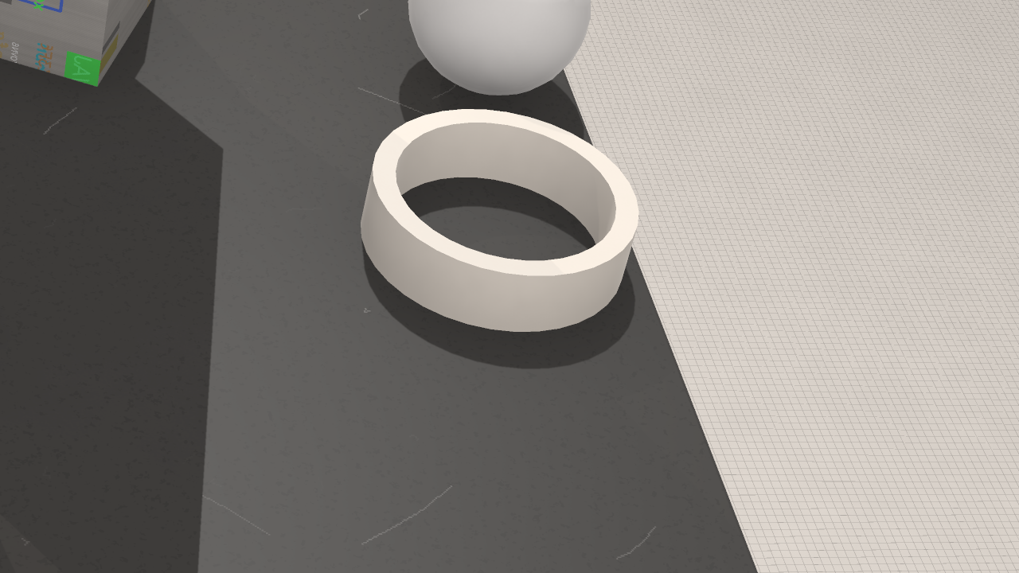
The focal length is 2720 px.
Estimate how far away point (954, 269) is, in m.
2.569
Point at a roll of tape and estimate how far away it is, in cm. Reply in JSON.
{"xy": [479, 274], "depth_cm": 88.3}
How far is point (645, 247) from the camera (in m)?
2.496
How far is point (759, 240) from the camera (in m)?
2.541
